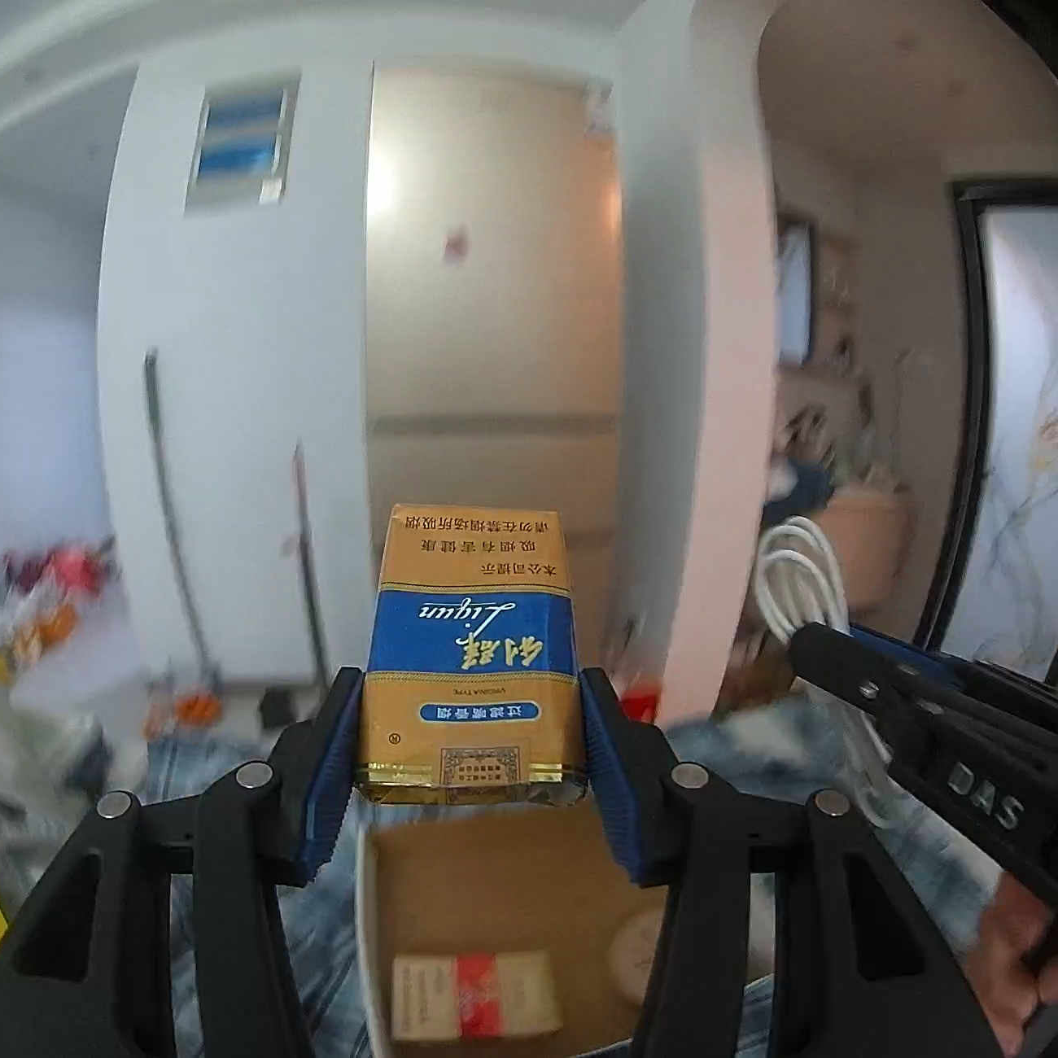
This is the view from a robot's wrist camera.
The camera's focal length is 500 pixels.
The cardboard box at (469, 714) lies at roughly 4.2 in from the camera.
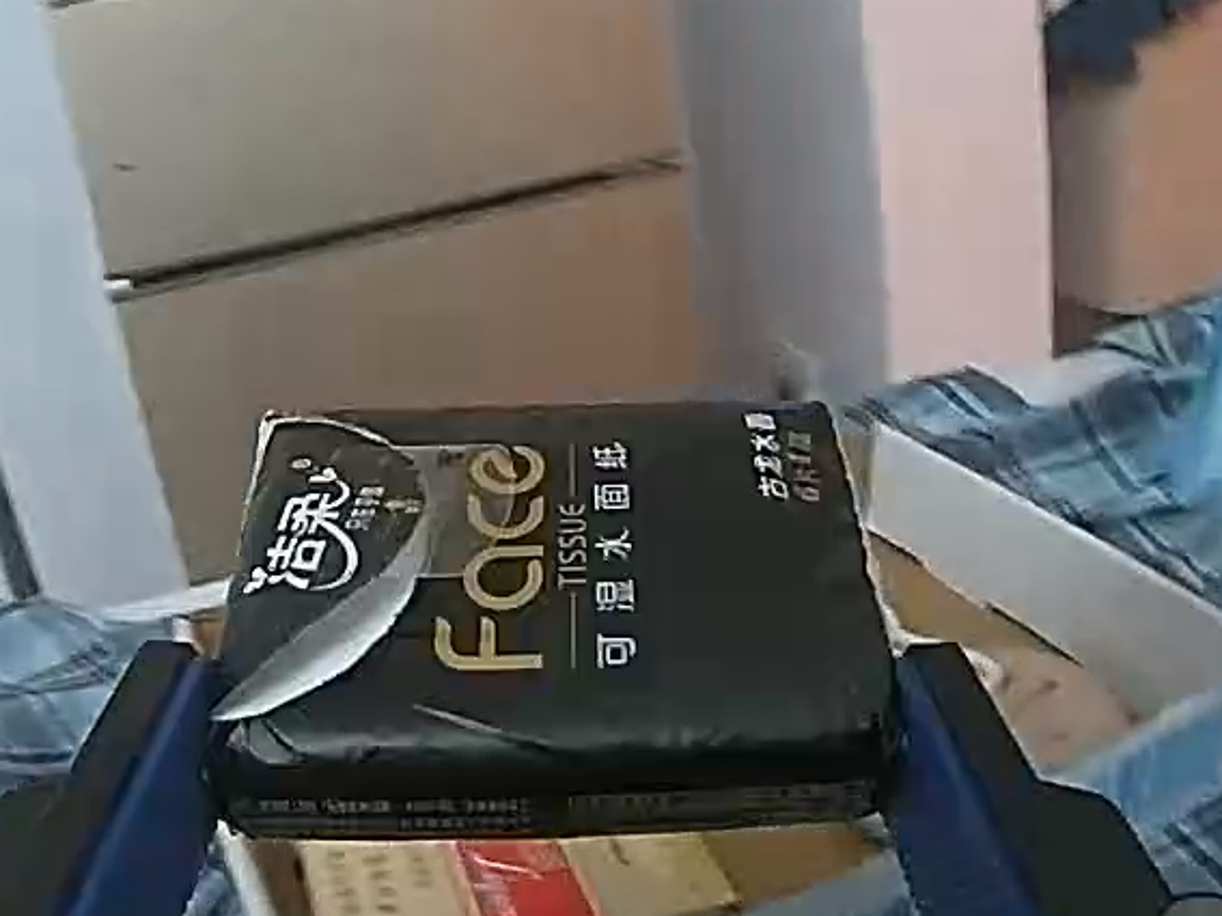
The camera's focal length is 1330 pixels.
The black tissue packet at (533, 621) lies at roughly 4.7 in from the camera.
